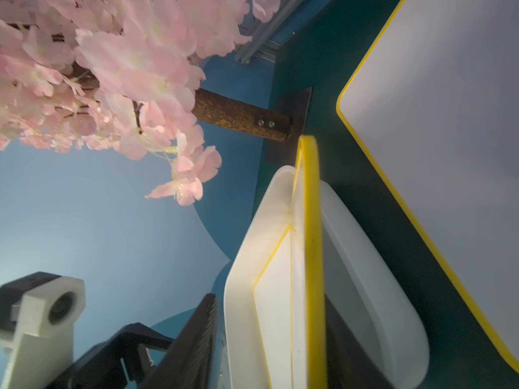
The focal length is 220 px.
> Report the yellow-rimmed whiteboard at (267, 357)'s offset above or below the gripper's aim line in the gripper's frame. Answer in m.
0.338 metres down
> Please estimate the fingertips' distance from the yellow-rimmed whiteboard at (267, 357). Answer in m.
0.372 metres
